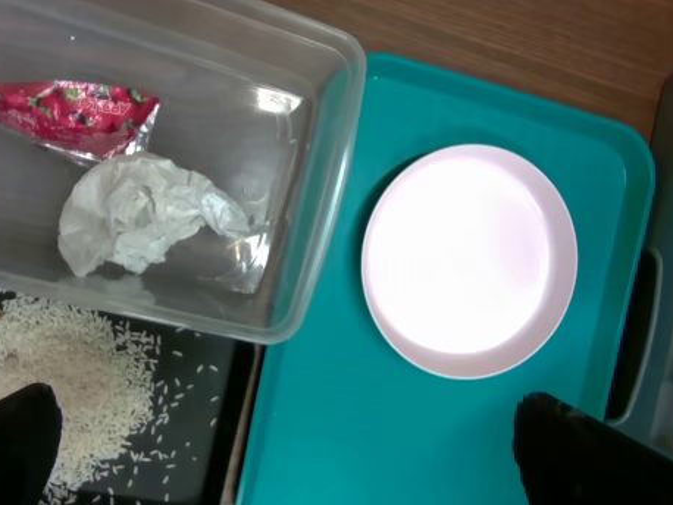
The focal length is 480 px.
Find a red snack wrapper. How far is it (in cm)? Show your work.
Location: (87, 118)
Opposite edges: (41, 143), (49, 81)
Size in pixels = sqrt((49 - 41)^2 + (143 - 81)^2) = 63 px
True size ≈ 4.2 cm
Distance from the camera = focal length * true size / size in pixels = 480 * 4.2 / 63 = 32.0 cm
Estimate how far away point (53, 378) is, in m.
0.347
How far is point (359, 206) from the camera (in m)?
0.384
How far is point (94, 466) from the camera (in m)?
0.355
